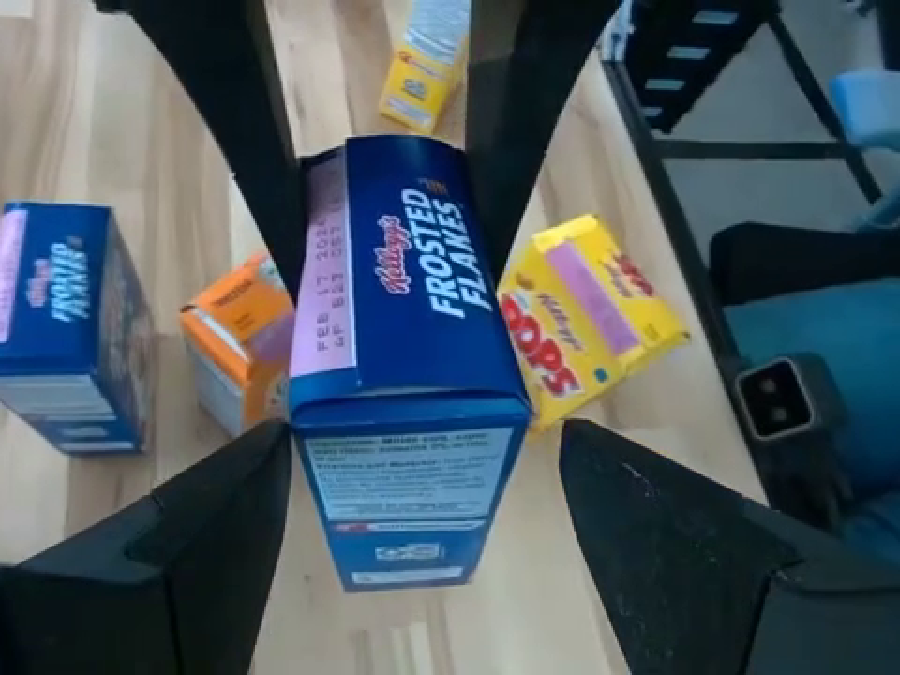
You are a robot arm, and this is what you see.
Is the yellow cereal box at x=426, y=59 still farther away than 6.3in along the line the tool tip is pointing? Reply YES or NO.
YES

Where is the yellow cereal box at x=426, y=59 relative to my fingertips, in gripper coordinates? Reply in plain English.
In the end effector's own frame, reaching the yellow cereal box at x=426, y=59 takes a move of 0.8in to the right, 3.7in up and 13.4in forward.

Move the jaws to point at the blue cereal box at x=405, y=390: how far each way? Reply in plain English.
Pointing the fingers straight at the blue cereal box at x=405, y=390 calls for a shift of 0.2in to the left and 0.5in up.

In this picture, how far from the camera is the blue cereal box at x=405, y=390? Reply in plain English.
The range from the camera to the blue cereal box at x=405, y=390 is 4.1in.

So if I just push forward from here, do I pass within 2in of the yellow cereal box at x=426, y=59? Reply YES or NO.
NO

